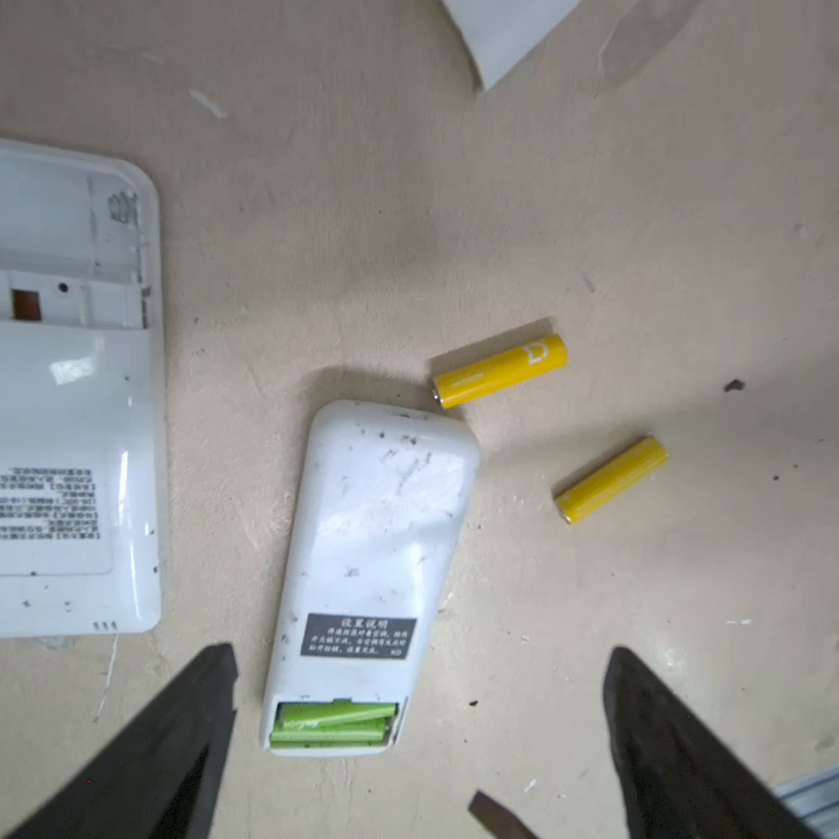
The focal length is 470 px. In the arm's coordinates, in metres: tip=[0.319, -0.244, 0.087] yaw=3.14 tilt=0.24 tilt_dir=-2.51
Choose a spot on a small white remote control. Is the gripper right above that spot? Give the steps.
Small white remote control: pixel (375, 523)
Spot straight below the gripper: (377, 521)
Error right in the image ≈ -0.001 m
Error up in the image ≈ -0.001 m
Image right, in the arm's axes = (cos(yaw), sin(yaw)) = (cos(3.14), sin(3.14)) = (-1.000, 0.002)
Image up, in the arm's axes = (-sin(yaw), cos(yaw)) = (-0.002, -1.000)
Move = error right × image right + error up × image up = -0.001 × (-1.000, 0.002) + (-0.001) × (-0.002, -1.000) = (0.001, 0.001) m
Target = tip + move = (0.319, -0.244) + (0.001, 0.001) = (0.320, -0.243) m
Distance to move = √(0.001² + 0.001²) = 0.001 m
Lined up (within 0.02 m)? 0.001 < 0.02, so yes
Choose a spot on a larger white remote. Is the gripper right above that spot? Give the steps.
Larger white remote: pixel (33, 378)
Spot straight below the gripper: (377, 521)
Error right in the image ≈ -0.083 m
Error up in the image ≈ 0.047 m
Image right, in the arm's axes = (cos(yaw), sin(yaw)) = (cos(3.14), sin(3.14)) = (-1.000, 0.002)
Image up, in the arm's axes = (-sin(yaw), cos(yaw)) = (-0.002, -1.000)
Move = error right × image right + error up × image up = -0.083 × (-1.000, 0.002) + 0.047 × (-0.002, -1.000) = (0.083, -0.047) m
Target = tip + move = (0.319, -0.244) + (0.083, -0.047) = (0.402, -0.291) m
Distance to move = √(0.083² + (-0.047)²) = 0.095 m
Lined up (within 0.02 m)? 0.095 ≥ 0.02, so no
